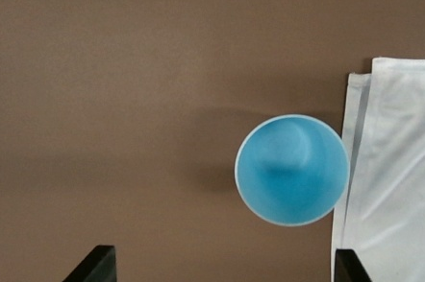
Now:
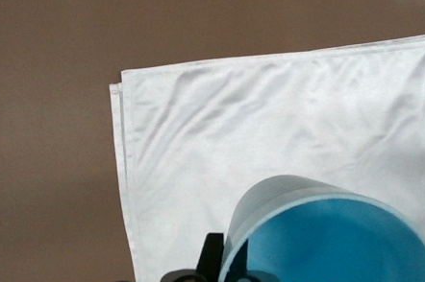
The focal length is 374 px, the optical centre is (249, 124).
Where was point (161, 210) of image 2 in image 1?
[384, 251]
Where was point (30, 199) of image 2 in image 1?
[217, 209]
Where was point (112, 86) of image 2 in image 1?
[352, 77]
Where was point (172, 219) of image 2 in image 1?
[396, 264]
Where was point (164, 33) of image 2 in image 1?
out of view
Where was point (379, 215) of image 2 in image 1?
out of view
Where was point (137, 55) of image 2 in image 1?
[397, 37]
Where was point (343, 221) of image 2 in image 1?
out of view
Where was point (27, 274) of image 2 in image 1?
out of view
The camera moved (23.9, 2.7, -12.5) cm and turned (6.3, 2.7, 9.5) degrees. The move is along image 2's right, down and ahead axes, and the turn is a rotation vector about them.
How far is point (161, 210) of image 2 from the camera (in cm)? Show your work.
Match in image 1: (384, 251)
Lens distortion: small
Without the rotation = (384, 251) rotated by (-6.3, -2.7, -9.5) degrees = (392, 272)
Disparity in x = 392 - 161 = 231 px
Pixels from centre = 392 - 249 = 143 px
Depth = (focal length × move right - pixels from centre × move ahead) / disparity = (374 × 23.9 - 143 × (-12.5)) / 231 = (8938.6 - (-1787.5)) / 231 = 10726.1 / 231 = 46.4 cm
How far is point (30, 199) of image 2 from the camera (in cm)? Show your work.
Match in image 1: (217, 209)
Lens distortion: small
Without the rotation = (217, 209) rotated by (-6.3, -2.7, -9.5) degrees = (216, 260)
Disparity in x = 216 - 30 = 186 px
Pixels from centre = 216 - 249 = -33 px
Depth = (focal length × move right - pixels from centre × move ahead) / disparity = (374 × 23.9 - (-33) × (-12.5)) / 186 = (8938.6 - 412.5) / 186 = 8526.1 / 186 = 45.8 cm
